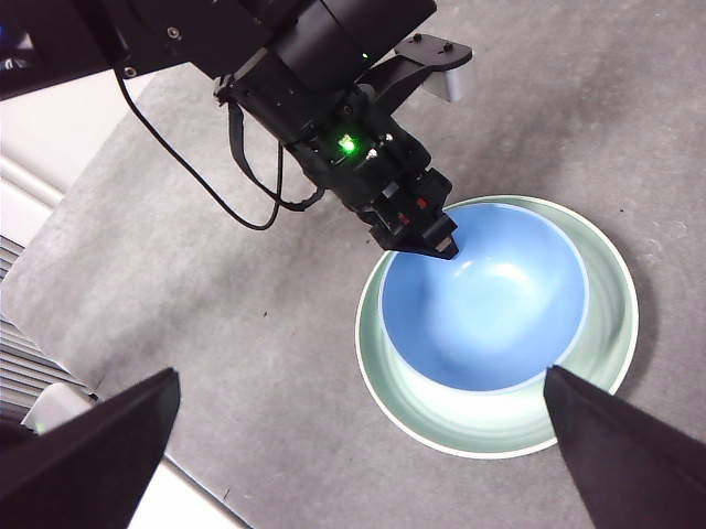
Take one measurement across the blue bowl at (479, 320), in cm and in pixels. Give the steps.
True size ≈ 13.3 cm
Edges: (409, 363), (565, 235)
Size in the image = √((565 − 409)² + (363 − 235)²) = 202 px
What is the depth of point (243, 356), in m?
0.464
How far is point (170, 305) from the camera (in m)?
0.540
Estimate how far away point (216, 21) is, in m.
0.228
